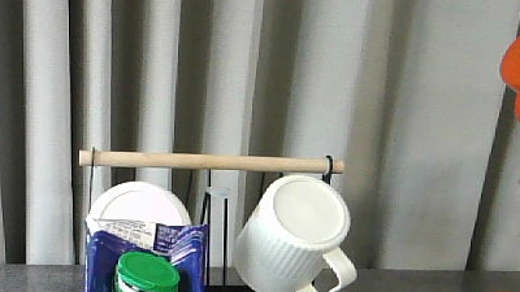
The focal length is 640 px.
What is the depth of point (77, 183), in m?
0.743
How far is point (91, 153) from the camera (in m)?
0.576
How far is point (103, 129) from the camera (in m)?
0.710
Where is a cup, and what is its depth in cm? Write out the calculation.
Pixel: (297, 227)
Edge pixels: (253, 213), (355, 277)
Apparent span = sqrt((355 - 253)^2 + (277 - 213)^2) = 120 px
True span: about 9.9 cm
Distance = focal length * true span / apparent span = 640 * 9.9 / 120 = 52.8 cm
